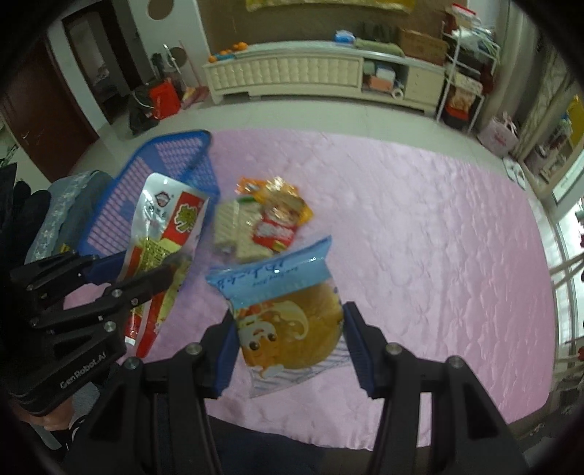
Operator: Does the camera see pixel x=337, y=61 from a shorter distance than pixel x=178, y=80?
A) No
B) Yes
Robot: B)
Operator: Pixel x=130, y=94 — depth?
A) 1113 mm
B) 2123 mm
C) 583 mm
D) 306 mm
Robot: A)
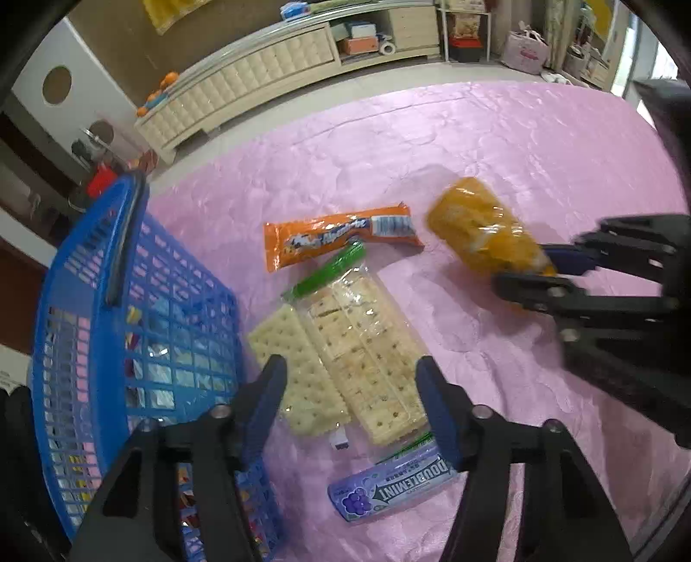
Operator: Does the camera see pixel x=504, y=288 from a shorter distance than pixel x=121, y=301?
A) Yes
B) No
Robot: B)
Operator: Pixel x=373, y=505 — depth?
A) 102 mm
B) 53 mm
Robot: A)
